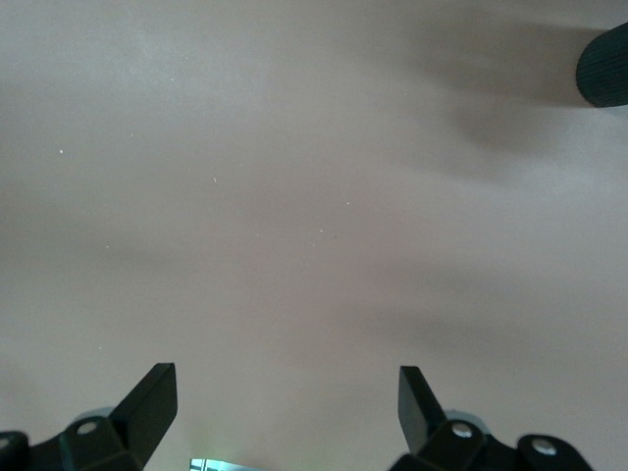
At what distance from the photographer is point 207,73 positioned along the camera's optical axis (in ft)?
1.66

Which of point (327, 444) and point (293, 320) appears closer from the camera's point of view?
point (293, 320)

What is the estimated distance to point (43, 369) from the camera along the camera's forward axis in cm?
61.3

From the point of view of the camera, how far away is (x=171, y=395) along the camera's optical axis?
145mm

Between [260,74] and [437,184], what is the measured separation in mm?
285

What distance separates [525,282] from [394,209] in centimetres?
22.9

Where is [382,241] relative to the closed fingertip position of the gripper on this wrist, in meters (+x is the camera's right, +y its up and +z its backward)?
(0.107, 0.053, -0.391)

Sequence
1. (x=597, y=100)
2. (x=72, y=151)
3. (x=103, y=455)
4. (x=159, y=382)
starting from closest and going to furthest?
(x=103, y=455), (x=159, y=382), (x=597, y=100), (x=72, y=151)

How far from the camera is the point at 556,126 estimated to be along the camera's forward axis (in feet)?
1.68

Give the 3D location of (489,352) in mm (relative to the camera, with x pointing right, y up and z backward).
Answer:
(271, -182, -593)

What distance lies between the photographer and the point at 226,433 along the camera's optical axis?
635mm

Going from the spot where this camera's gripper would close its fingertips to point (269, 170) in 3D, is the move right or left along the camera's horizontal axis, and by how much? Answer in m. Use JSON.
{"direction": "left", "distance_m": 0.055}

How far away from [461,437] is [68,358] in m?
0.69

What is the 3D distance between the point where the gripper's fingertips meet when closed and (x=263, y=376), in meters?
0.48

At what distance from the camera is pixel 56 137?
52.8cm

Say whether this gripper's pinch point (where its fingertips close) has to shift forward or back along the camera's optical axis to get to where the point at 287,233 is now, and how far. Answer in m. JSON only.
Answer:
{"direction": "forward", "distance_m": 0.390}

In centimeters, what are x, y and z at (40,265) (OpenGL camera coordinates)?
(-41.9, -4.3, -57.1)

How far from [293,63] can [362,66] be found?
0.298 ft

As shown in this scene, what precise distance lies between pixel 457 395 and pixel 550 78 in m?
0.49

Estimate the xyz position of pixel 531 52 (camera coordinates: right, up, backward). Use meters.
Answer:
(0.282, 0.242, -0.493)

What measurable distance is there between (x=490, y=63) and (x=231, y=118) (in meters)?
0.35

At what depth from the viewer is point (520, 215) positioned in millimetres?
542

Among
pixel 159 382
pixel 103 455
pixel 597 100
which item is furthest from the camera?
pixel 597 100

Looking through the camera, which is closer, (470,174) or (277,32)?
(277,32)

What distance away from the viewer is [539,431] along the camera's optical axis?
62.4 centimetres

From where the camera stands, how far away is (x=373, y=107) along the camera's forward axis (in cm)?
51.2

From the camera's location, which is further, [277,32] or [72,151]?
[72,151]
